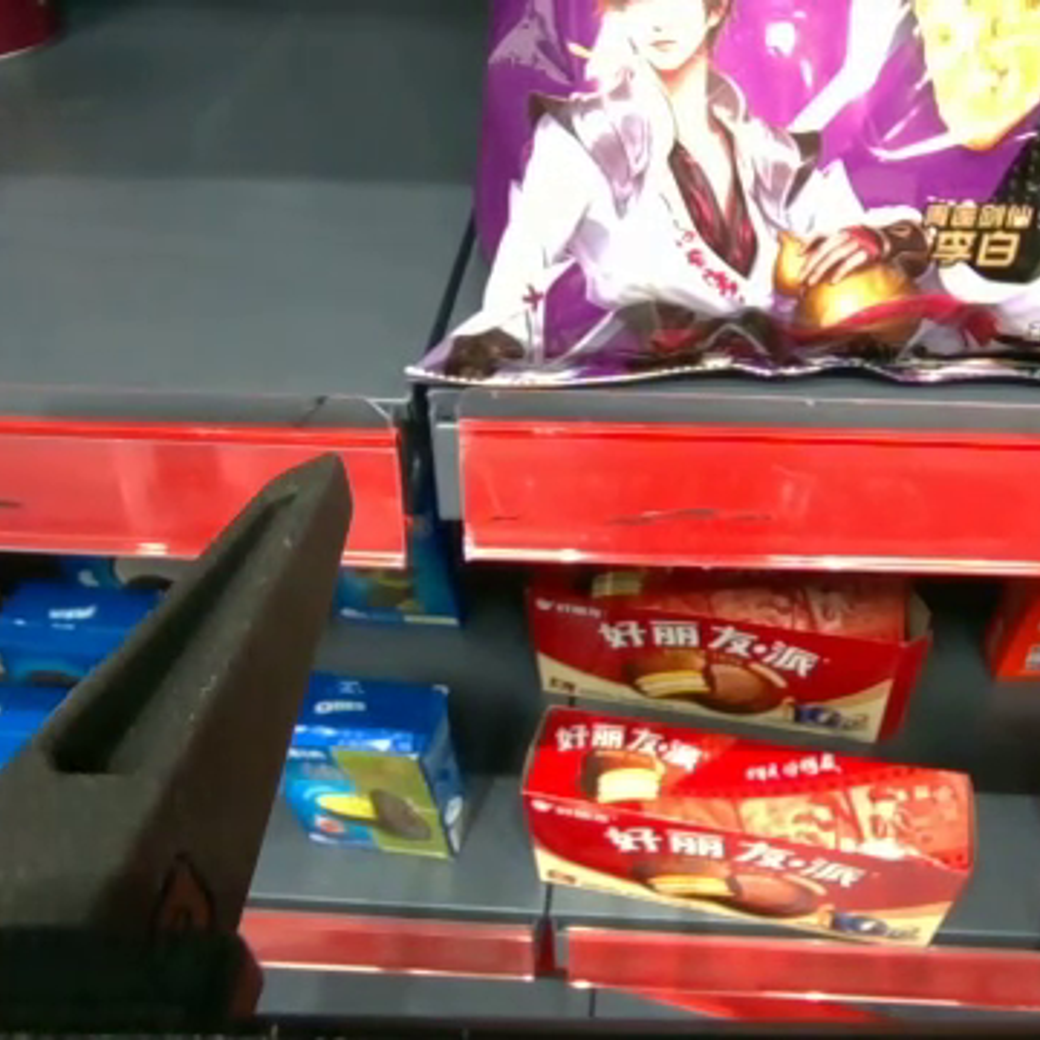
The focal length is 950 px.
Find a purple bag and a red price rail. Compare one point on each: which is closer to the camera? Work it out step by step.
Purple bag: at (801, 189), depth: about 20.7 cm
Red price rail: at (891, 495), depth: about 24.8 cm
Compare the depths: 20.7 < 24.8
Answer: purple bag
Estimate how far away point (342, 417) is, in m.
0.249
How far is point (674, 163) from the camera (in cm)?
20.6
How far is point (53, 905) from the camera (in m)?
0.062
